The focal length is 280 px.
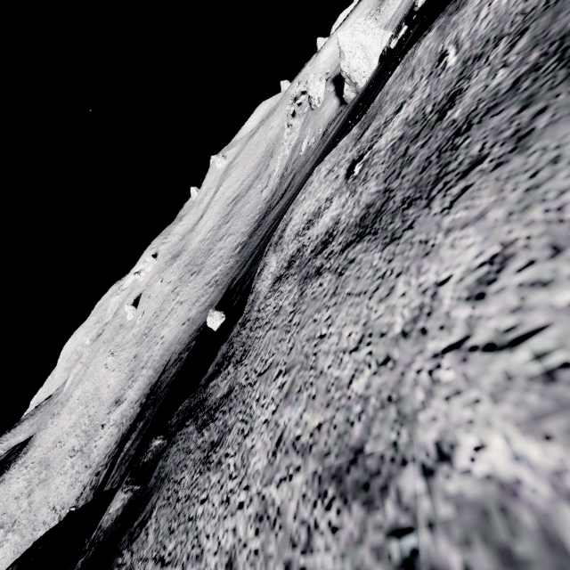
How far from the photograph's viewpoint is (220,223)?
4178 centimetres

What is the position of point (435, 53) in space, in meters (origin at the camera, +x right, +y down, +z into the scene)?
(0.86, -1.32, 1.62)

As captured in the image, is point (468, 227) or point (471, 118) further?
point (471, 118)

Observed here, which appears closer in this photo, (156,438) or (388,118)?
(388,118)

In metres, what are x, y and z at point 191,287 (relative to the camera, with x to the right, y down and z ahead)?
(-11.85, 0.28, 35.94)

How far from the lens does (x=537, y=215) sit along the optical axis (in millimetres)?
677

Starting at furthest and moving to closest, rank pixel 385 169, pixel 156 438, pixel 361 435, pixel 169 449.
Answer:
pixel 156 438 > pixel 169 449 > pixel 385 169 > pixel 361 435

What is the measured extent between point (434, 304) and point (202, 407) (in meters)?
2.13

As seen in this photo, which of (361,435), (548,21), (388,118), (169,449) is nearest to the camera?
(361,435)

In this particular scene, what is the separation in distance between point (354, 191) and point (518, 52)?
873 millimetres

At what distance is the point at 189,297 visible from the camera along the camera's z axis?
1351 inches

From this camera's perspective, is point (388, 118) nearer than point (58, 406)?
Yes

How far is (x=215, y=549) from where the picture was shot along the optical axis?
1132 millimetres

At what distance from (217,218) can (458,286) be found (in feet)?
155

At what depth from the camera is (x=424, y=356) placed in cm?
77

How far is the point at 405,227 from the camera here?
111 centimetres

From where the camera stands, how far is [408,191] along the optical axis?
4.07 ft

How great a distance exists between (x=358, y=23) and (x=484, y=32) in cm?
1886

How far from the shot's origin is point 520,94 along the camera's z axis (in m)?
0.94

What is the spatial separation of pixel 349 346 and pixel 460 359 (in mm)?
424

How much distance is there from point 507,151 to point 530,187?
0.20 meters

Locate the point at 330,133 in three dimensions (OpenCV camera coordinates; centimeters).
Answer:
(296, -982, 1842)

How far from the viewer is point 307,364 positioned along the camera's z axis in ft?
4.11
